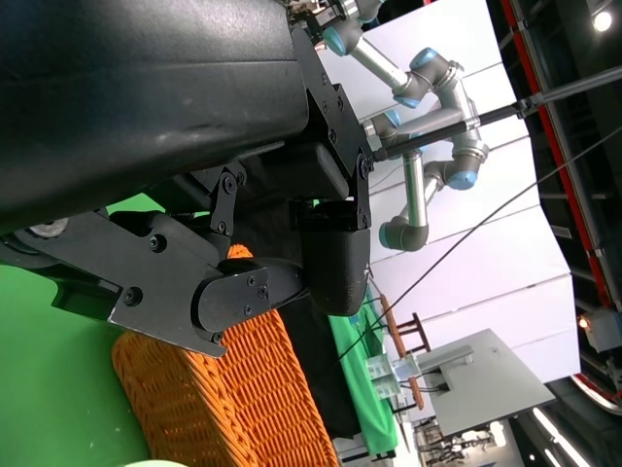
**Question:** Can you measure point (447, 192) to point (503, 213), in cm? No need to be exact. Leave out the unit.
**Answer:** 31

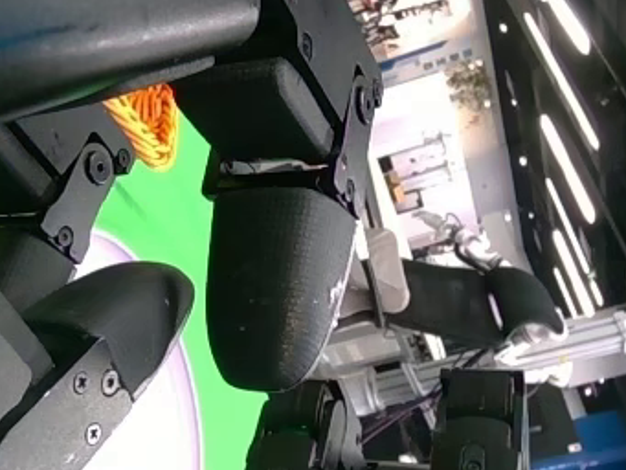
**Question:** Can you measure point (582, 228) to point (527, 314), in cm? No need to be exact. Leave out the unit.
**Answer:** 362

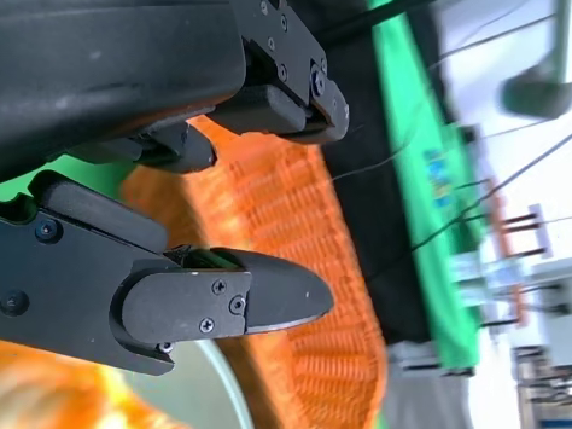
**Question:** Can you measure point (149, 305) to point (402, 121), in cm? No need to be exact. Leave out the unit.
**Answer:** 78

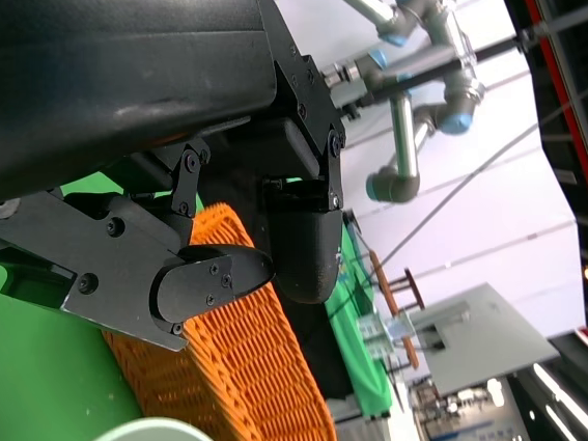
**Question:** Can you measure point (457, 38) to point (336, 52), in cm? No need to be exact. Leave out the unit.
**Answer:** 51

